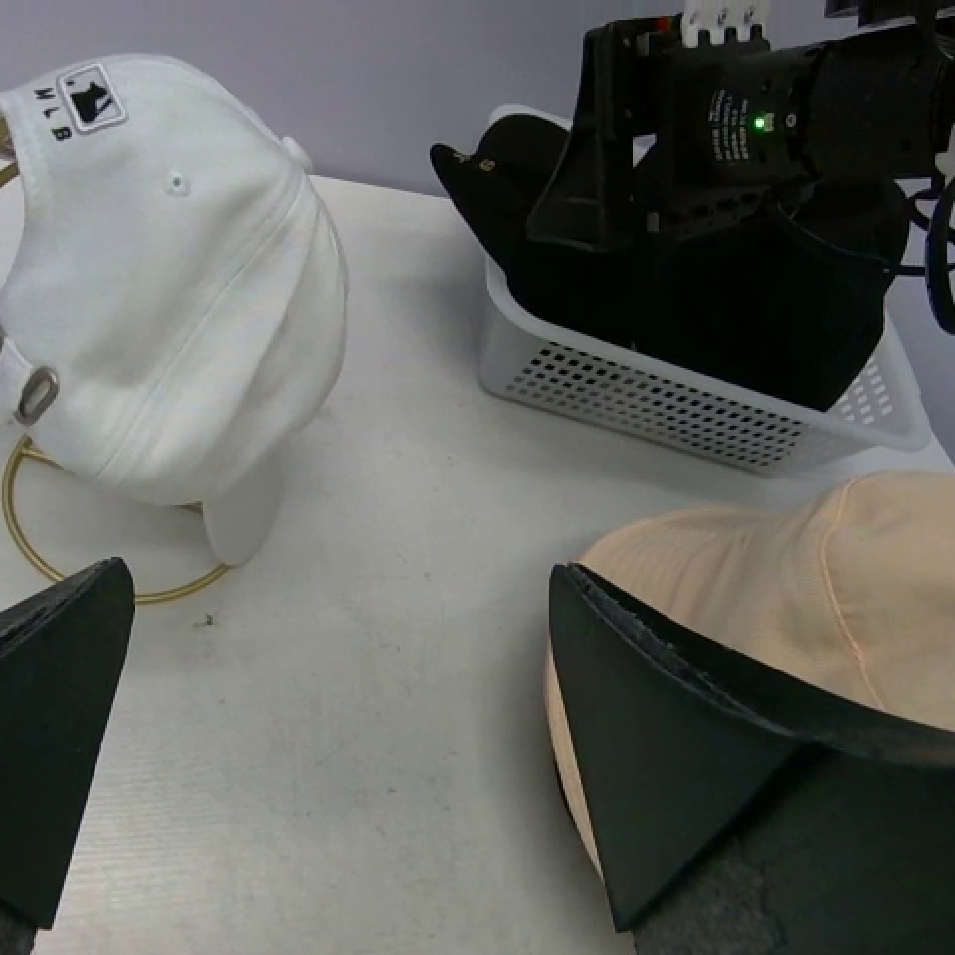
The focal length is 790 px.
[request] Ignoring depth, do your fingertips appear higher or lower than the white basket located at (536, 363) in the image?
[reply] lower
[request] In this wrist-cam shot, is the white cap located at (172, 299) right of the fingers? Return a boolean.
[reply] false
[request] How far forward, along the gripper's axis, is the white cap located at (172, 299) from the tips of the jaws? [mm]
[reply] 133 millimetres
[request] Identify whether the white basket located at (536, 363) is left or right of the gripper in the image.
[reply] right
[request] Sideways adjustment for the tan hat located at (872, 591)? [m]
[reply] 0.180 metres right
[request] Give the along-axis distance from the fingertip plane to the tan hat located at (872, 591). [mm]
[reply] 65 millimetres
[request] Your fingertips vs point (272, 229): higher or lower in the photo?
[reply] lower
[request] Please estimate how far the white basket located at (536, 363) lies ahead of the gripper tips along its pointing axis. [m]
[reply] 0.324 metres
